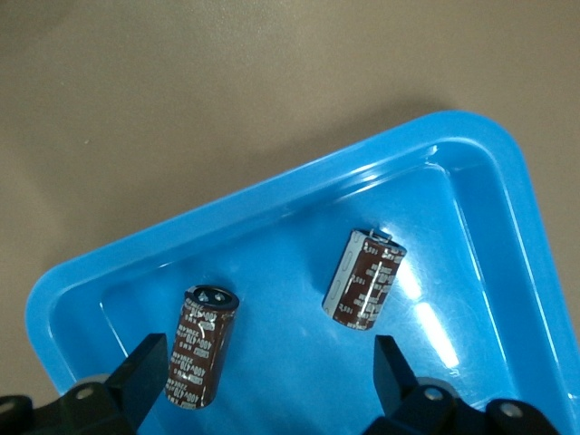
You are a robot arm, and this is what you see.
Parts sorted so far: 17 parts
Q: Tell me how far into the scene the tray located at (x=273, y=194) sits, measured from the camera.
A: 0.165 metres
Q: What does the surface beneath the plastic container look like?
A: A plain tan or brownish surface
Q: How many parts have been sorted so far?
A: 17 parts
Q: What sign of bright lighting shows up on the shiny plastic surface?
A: Glare and bright reflections
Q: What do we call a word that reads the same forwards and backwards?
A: A word that reads the same in both directions is called a palindrome.
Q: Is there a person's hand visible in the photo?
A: No
